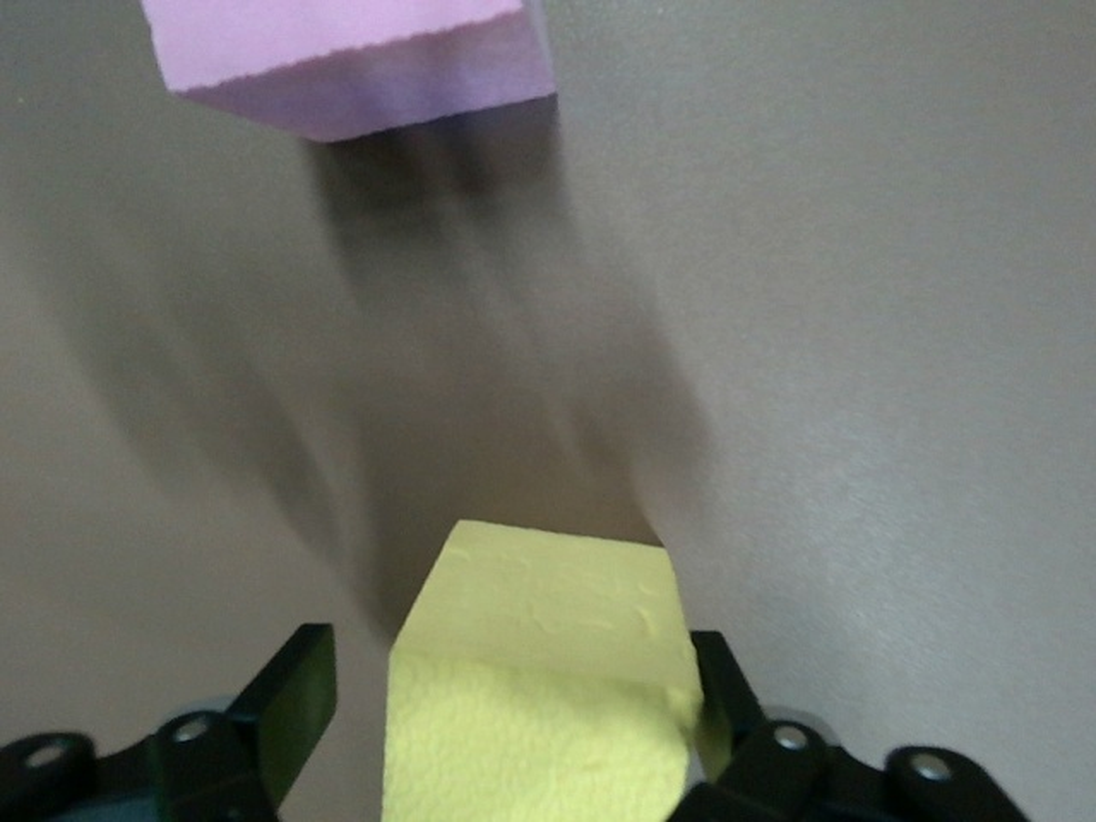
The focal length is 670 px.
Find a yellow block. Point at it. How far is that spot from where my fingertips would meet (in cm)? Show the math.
Where the fingertips would meet: pixel (511, 669), depth: about 16.4 cm
Yellow block: pixel (545, 685), depth: about 12.0 cm
Ahead = object depth - fingertip depth = 12.0 - 16.4 = -4.4 cm
Right of the fingertips: about 0.9 cm
Down from the fingertips: about -1.4 cm
Straight-line distance = sqrt(ahead^2 + right^2 + down^2) = sqrt((-4.4)^2 + 0.9^2 + (-1.4)^2) = 4.7 cm
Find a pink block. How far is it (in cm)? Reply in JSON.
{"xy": [321, 69], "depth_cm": 10.6}
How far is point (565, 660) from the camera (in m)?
0.124
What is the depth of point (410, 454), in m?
0.180
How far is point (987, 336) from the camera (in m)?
0.160
